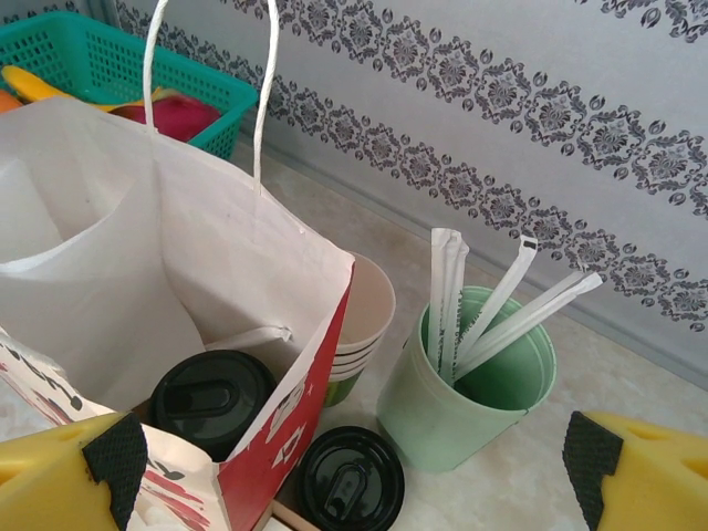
- what's the gap in depth from the paper bag at pixel (254, 277) to the spot at pixel (333, 427)
- About 13.1 cm.
- From where this photo was taken, how far away is the takeout coffee at pixel (212, 399)?
- About 29.2 cm.
- what's the gap in depth from the spot at pixel (116, 169) to the spot at pixel (604, 404)
- About 20.0 cm.
- Now find how far the takeout coffee at pixel (212, 399) is from the paper bag at pixel (254, 277).
- About 8.8 cm.
- From the camera's point of view, which is nearer: the spot at pixel (694, 320) or the spot at pixel (281, 409)?
- The spot at pixel (281, 409).
- Depth estimate for the spot at pixel (379, 92), please.
- About 54.2 cm.
